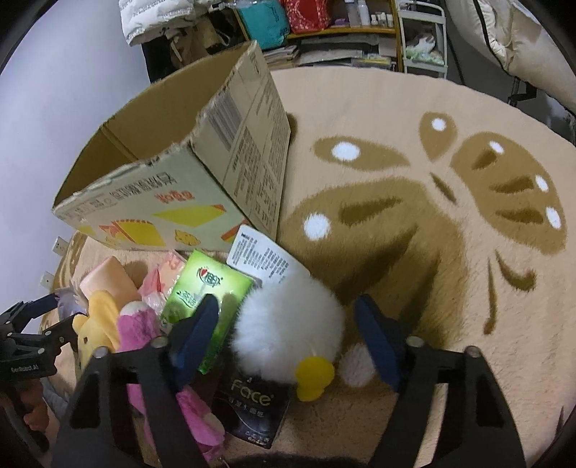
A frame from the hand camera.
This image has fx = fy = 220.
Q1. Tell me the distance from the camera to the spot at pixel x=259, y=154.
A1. about 137 mm

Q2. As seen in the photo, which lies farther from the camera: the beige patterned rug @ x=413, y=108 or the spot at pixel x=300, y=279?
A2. the beige patterned rug @ x=413, y=108

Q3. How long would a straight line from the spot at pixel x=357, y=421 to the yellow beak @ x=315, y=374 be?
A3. about 64 mm

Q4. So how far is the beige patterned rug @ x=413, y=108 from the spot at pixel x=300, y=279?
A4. about 257 mm

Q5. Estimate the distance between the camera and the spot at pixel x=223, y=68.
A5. about 152 mm

